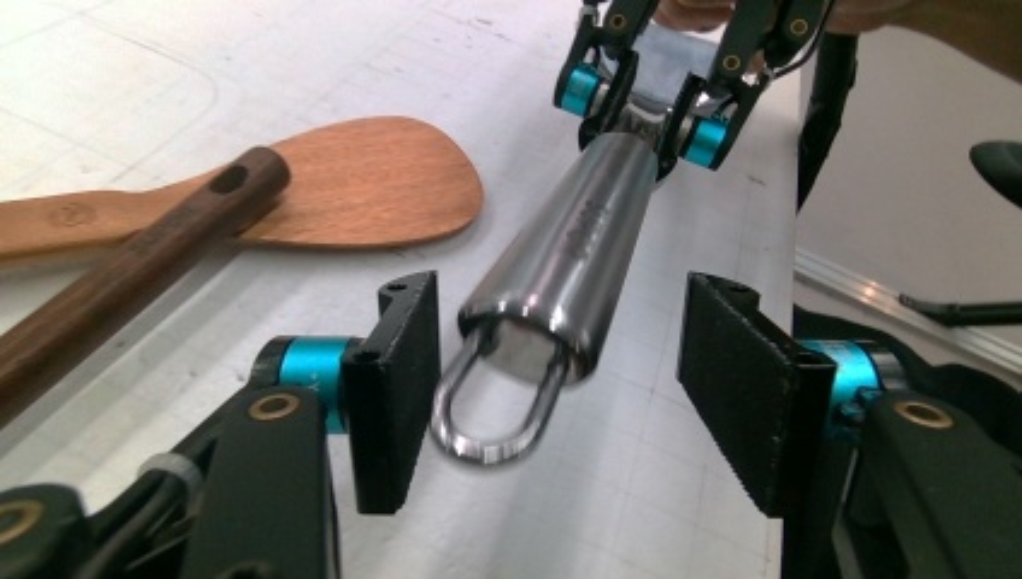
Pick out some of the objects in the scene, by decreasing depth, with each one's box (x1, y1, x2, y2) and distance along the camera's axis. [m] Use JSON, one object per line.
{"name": "wooden spatula", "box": [0, 116, 482, 261], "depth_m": 0.218}
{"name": "dark brown wooden handle", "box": [0, 147, 289, 427], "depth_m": 0.136}

